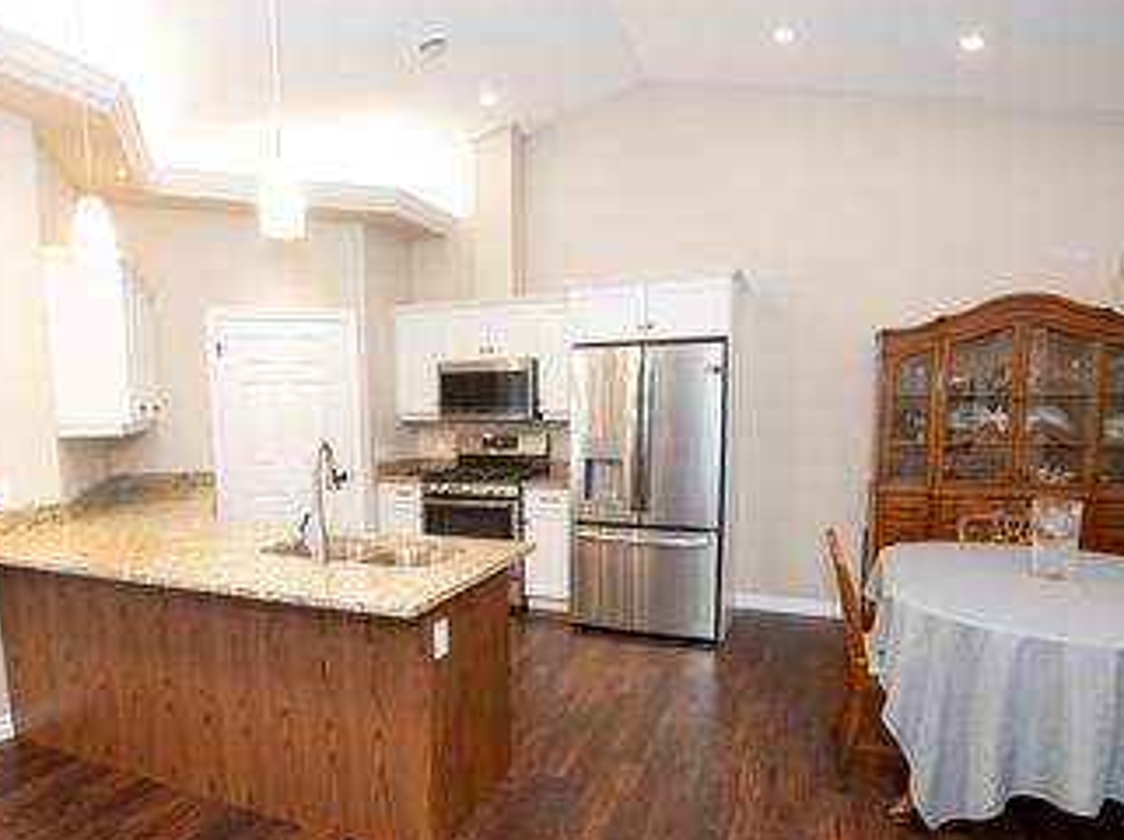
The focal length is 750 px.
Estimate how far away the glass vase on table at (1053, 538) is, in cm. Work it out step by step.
Edge pixels: (1057, 498), (1050, 577)
Physical span ~ 30.4 cm
Span in pixels = sqrt((1057 - 1050)**2 + (577 - 498)**2) = 79 px
Depth = focal length * physical span / span in pixels = 750 * 30.4 / 79 = 288.6 cm
